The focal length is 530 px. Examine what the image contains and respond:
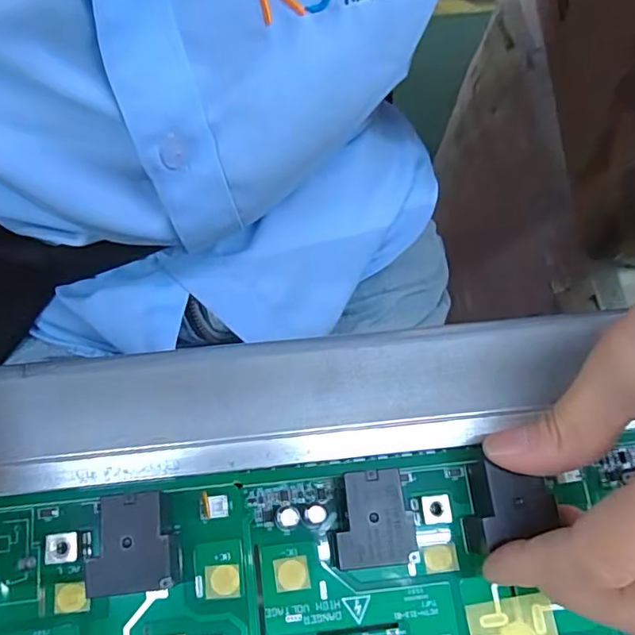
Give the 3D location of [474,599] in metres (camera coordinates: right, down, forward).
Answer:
(0.057, 0.102, 0.180)

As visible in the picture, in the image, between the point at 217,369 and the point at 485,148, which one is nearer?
the point at 217,369

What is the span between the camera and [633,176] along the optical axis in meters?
0.442

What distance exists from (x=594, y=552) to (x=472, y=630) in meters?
0.068

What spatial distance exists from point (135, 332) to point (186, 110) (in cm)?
13.4

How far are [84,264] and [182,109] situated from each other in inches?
6.07

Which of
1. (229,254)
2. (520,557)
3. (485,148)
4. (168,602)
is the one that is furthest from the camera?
(485,148)

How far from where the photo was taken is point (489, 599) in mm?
180

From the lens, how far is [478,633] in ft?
0.574

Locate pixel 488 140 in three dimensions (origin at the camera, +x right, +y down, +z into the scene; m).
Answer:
(0.224, -0.226, 0.737)

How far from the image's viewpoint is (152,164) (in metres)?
0.211

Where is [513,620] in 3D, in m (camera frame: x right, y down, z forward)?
(0.070, 0.108, 0.177)

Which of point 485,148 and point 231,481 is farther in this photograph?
point 485,148

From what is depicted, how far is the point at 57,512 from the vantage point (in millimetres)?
182

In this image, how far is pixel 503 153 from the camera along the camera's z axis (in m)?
0.707

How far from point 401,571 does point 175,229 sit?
0.554 feet

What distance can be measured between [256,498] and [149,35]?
0.527ft

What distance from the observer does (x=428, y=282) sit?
0.394m

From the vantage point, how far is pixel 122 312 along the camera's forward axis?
11.65 inches

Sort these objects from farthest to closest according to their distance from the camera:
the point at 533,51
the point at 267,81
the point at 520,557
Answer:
the point at 533,51
the point at 267,81
the point at 520,557

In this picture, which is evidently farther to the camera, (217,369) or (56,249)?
(56,249)

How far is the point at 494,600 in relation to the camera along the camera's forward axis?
0.180m

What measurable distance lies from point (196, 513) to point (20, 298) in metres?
0.224
